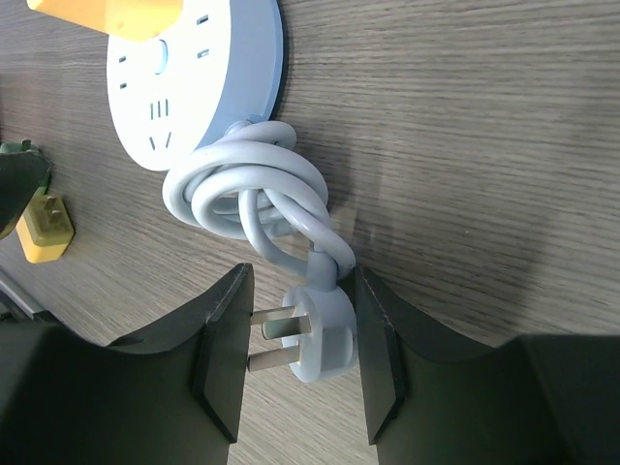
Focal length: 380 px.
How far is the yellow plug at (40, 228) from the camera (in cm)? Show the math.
Actual size ≈ 4.3 cm
Edges: (18, 237), (69, 219)
Apparent size = √((69 − 18)² + (237 − 219)²) = 54 px
Distance from the camera = focal length × actual size / apparent size = 380 × 4.3 / 54 = 30.3 cm
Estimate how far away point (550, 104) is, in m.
0.108
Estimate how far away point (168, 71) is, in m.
0.160
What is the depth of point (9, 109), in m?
0.365
